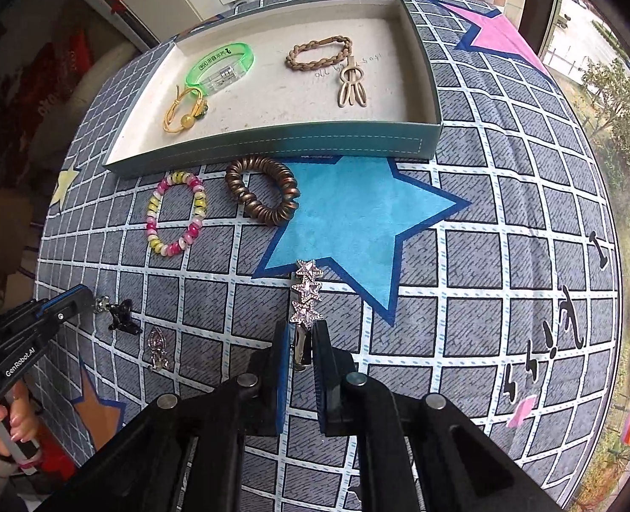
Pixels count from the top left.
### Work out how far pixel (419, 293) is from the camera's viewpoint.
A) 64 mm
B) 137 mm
B) 137 mm

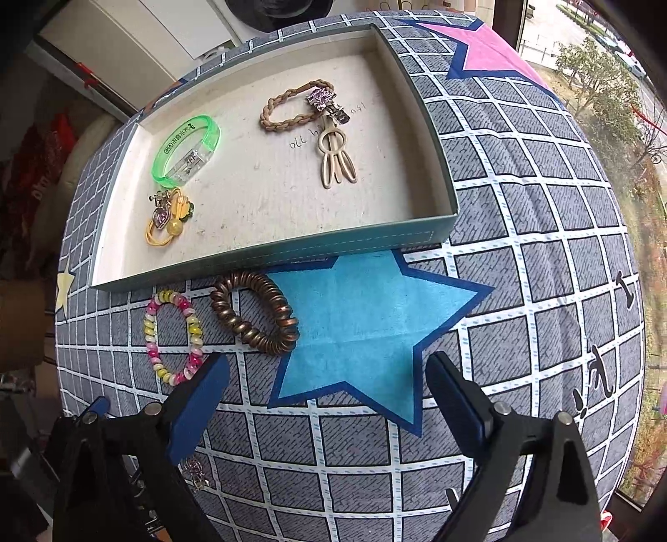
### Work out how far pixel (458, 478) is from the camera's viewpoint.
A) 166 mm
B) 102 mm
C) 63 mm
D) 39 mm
B) 102 mm

